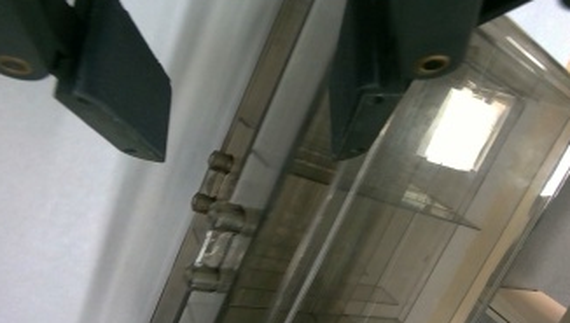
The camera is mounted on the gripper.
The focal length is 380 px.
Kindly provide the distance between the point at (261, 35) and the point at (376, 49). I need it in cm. 14.3 cm
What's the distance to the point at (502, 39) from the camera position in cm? 13.5 cm
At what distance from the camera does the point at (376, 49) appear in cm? 7.4 cm
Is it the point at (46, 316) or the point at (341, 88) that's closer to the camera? the point at (341, 88)
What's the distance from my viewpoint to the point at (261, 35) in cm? 20.5 cm
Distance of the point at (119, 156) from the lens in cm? 19.8 cm
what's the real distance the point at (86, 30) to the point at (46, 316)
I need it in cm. 20.7 cm
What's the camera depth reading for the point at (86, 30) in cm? 7.2 cm
